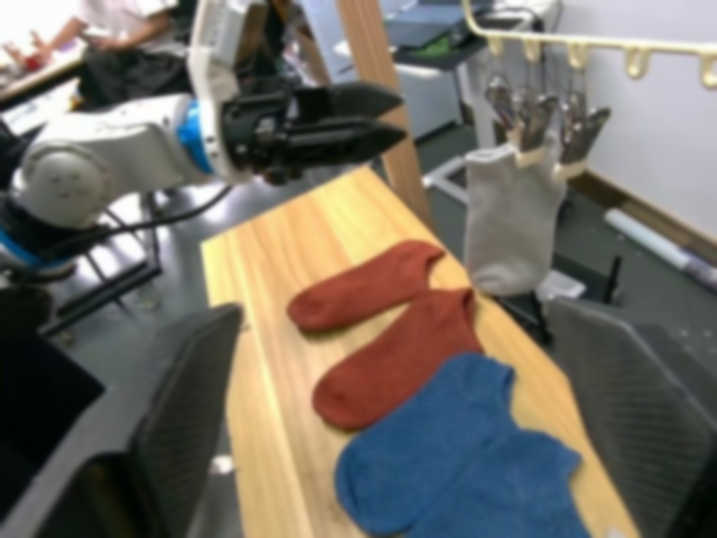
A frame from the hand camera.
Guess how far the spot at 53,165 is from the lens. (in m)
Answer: It's about 0.270 metres away.
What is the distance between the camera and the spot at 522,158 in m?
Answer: 0.305 metres from the camera.
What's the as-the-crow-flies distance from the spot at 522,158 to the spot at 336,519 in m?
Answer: It's about 0.302 metres.
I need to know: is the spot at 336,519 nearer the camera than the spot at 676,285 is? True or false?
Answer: True
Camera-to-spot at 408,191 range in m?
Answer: I'd say 0.654 metres.
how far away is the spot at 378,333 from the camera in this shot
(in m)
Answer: Somewhere near 0.459 metres.
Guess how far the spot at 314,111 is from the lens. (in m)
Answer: I'd estimate 0.305 metres.
